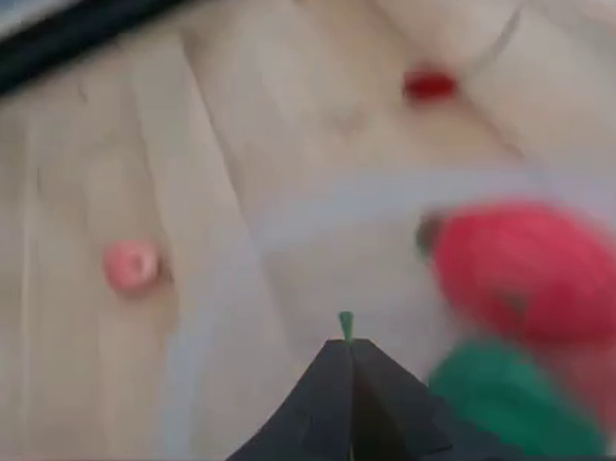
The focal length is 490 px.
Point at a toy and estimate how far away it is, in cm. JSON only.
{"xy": [537, 277], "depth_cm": 14.3}
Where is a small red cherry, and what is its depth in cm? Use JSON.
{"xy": [430, 84], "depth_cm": 26.3}
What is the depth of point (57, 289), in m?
0.27
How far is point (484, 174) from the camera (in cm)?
23.0
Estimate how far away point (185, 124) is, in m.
0.32
